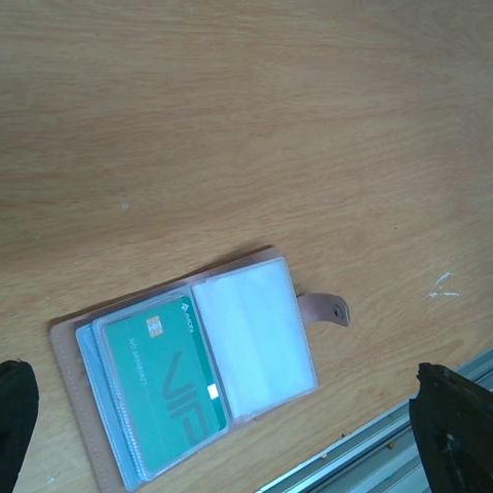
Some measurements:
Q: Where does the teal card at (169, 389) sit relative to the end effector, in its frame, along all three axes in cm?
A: left by 3.1 centimeters / down by 10.4 centimeters / forward by 9.9 centimeters
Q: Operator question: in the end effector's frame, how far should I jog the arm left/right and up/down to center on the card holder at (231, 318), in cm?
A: right by 0.4 centimeters / down by 8.2 centimeters
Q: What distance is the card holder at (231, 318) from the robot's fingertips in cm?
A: 16.0 centimeters
